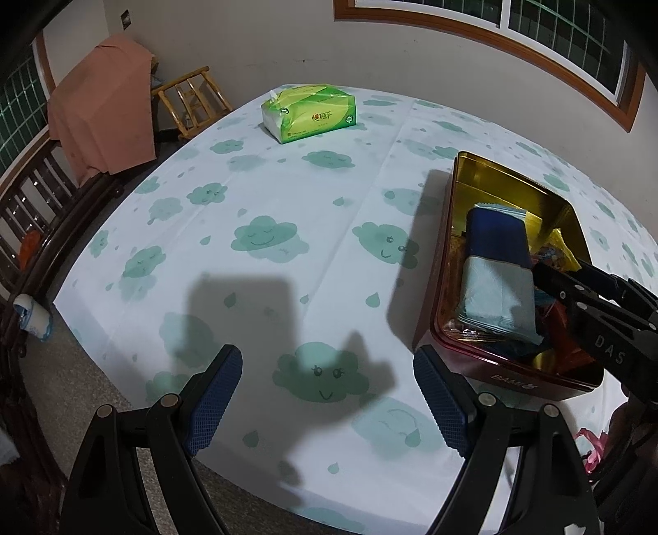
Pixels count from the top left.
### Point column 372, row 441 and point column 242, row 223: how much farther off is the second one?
roughly 0.110 metres

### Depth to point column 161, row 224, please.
roughly 0.268 metres

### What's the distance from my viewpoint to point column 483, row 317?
roughly 0.128 metres

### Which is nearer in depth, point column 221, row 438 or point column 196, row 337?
point column 221, row 438

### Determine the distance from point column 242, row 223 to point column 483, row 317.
roughly 0.237 metres

